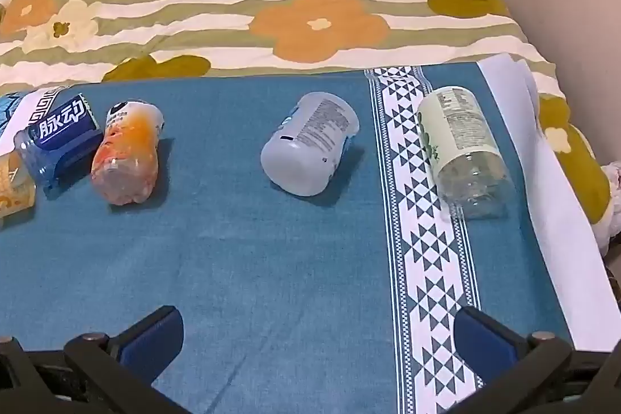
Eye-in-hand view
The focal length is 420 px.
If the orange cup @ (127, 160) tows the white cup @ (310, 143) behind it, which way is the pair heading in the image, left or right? left
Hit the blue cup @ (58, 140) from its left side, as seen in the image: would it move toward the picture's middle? yes
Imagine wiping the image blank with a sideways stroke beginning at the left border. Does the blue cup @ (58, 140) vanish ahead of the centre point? yes
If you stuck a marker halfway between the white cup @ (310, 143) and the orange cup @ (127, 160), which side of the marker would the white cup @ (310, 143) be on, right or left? right
